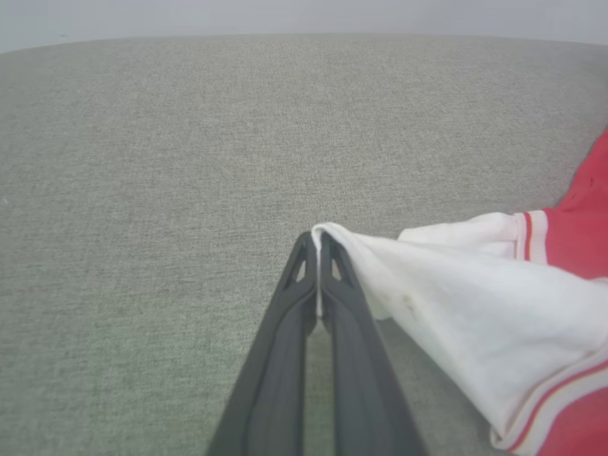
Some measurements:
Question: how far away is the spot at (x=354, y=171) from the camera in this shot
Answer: ~7.3 inches.

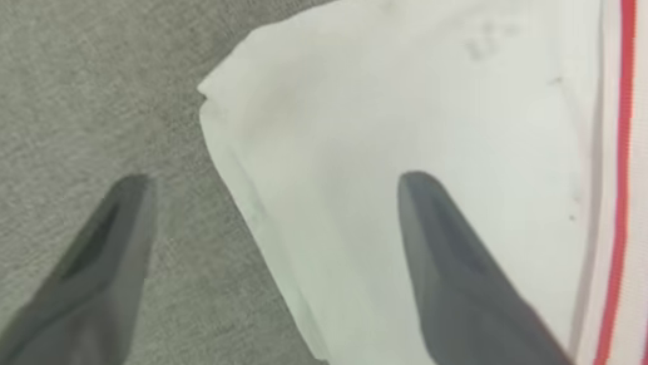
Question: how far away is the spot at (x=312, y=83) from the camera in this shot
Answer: ~7.1 inches.

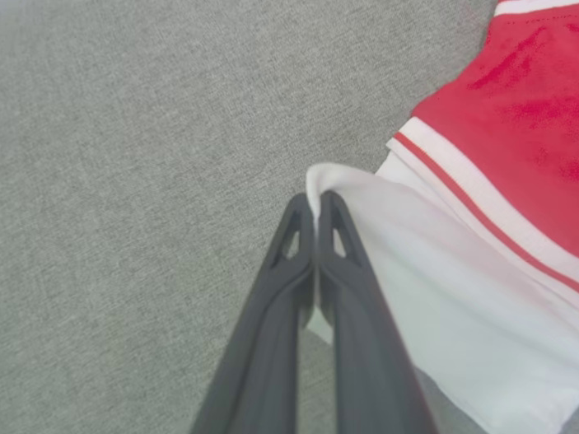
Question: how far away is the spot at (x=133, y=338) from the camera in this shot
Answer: ~7.0 inches.

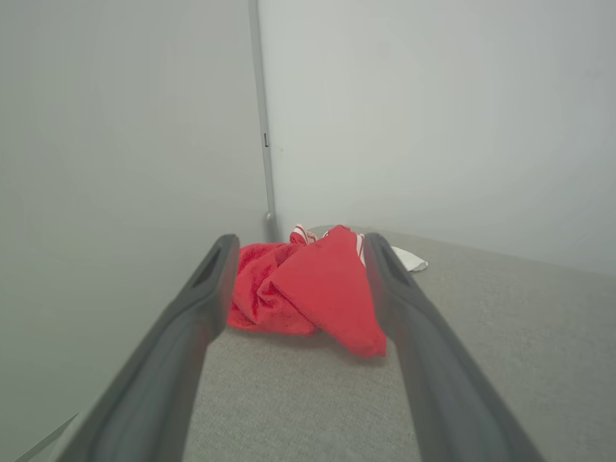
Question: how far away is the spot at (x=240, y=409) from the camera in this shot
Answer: ~10.1 inches.

